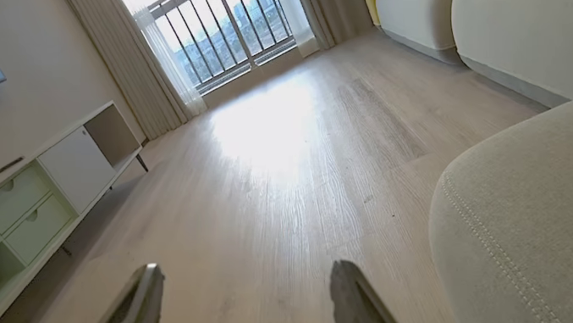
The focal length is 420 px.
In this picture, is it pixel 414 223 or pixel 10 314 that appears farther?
pixel 10 314

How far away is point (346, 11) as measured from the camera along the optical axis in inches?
136.36

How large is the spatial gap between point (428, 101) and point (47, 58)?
239.1 cm

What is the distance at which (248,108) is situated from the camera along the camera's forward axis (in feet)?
9.504

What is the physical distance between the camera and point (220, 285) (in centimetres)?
111.6

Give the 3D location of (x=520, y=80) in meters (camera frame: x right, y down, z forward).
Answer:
(0.615, -0.211, 1.202)

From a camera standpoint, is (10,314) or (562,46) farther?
(10,314)

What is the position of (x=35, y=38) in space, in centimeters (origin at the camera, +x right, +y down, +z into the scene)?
(-163.7, -80.4, 266.0)

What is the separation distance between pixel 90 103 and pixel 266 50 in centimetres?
153.2

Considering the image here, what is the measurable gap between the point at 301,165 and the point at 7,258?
3.680 feet

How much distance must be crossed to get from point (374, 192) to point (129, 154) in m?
1.730

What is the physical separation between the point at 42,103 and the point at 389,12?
6.680 ft

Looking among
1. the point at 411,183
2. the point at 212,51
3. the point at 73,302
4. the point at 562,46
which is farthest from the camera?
the point at 212,51

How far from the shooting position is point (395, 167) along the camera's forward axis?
1.274 meters

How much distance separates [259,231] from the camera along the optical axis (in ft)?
4.273

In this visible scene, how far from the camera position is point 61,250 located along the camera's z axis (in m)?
2.022

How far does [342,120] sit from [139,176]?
4.733 ft

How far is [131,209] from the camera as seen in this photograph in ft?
6.793

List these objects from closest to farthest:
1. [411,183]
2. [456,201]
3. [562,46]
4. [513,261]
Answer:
1. [513,261]
2. [456,201]
3. [562,46]
4. [411,183]

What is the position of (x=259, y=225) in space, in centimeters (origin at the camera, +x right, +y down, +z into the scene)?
(-8.8, 20.6, 133.5)

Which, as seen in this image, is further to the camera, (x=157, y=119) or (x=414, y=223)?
(x=157, y=119)

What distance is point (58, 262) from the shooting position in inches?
73.54

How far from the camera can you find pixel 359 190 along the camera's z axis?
49.27 inches
